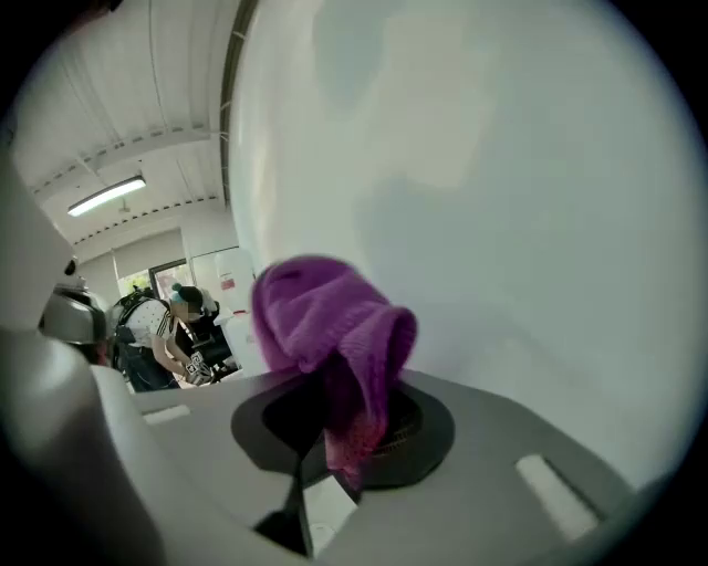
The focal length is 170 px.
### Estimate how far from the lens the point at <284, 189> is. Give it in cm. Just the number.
26.2

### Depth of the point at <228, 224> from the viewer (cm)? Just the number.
308.1

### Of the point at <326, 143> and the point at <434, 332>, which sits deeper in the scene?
point at <326, 143>

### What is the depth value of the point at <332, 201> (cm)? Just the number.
16.8

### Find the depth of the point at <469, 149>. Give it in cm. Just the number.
6.3

